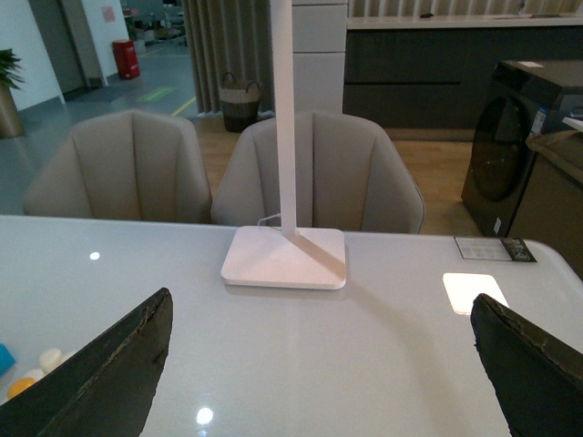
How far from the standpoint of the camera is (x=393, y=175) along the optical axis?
2.824 ft

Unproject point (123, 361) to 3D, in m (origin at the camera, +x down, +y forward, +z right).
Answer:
(0.029, 0.074, -0.035)

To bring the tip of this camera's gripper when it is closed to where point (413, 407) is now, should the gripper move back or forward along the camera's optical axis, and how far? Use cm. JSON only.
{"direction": "forward", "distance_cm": 35.0}

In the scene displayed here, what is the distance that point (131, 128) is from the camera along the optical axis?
96.2 cm

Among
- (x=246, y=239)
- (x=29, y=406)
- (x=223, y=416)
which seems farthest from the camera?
(x=246, y=239)

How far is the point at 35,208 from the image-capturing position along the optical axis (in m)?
0.881

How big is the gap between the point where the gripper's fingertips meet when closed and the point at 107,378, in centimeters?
5.4

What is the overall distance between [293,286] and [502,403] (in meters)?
0.540

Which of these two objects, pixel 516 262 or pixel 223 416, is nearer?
pixel 223 416

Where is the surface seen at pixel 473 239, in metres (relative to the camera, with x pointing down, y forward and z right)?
(0.034, 0.728, 0.366)

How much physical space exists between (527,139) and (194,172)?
4.743 feet

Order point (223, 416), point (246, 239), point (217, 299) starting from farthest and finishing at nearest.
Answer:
point (246, 239) → point (217, 299) → point (223, 416)

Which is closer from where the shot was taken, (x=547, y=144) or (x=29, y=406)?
(x=29, y=406)

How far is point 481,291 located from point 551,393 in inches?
24.12

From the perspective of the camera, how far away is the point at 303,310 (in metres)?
0.592

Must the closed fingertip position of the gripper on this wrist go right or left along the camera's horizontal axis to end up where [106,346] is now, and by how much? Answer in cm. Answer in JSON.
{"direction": "left", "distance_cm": 4.6}

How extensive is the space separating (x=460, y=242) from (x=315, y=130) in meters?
0.448

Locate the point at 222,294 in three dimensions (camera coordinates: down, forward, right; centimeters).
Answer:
(12.3, 62.4, -11.9)

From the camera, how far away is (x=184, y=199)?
0.946 metres

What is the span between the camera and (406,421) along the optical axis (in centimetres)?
43.7

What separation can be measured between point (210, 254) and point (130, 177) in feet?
1.402

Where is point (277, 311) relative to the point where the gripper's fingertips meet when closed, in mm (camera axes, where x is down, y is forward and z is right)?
(122, 491, -31)

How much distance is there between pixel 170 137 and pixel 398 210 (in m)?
0.606

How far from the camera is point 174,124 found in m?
0.948

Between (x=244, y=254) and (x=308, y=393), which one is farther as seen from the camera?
(x=244, y=254)

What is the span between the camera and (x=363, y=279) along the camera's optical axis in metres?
0.648

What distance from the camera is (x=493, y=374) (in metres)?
0.089
